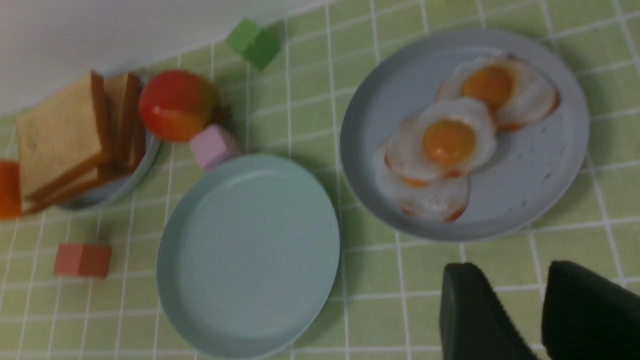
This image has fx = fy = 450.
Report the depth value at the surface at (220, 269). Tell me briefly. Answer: It's about 42.2 centimeters away.
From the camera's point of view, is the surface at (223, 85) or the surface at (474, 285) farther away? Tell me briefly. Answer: Probably the surface at (223, 85).
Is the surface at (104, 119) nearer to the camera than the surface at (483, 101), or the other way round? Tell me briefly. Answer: The surface at (483, 101) is closer to the camera.
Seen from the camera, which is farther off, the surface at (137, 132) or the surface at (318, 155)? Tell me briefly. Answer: the surface at (137, 132)
